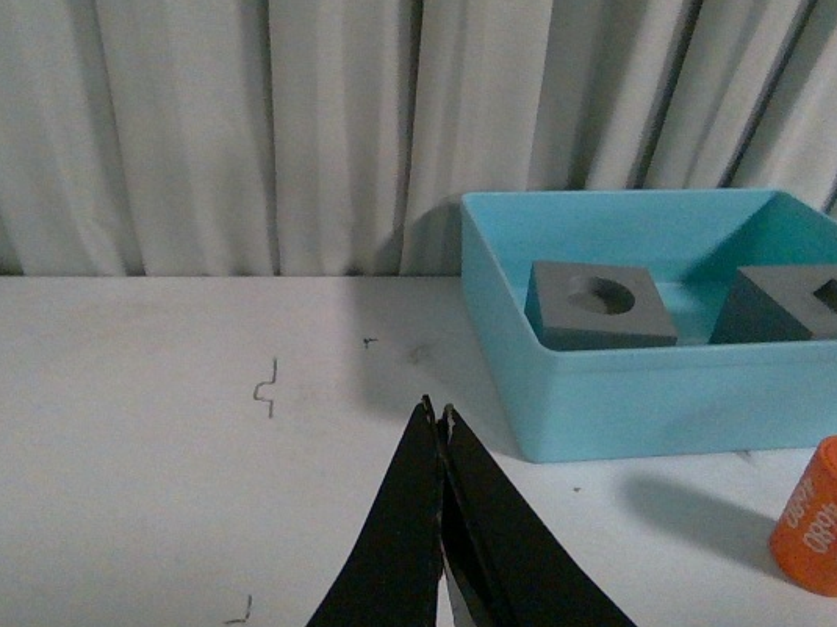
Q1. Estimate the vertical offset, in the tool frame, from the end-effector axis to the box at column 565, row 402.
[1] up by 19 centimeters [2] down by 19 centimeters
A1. 2

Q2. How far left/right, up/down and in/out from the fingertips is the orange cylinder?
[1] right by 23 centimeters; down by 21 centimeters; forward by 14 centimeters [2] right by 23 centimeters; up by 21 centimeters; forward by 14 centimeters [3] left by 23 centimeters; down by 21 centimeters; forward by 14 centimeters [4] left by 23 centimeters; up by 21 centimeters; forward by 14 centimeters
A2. 1

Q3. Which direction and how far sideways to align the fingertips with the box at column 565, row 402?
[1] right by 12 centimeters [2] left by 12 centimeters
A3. 1

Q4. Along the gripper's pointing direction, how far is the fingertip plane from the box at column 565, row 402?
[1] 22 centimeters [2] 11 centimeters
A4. 1

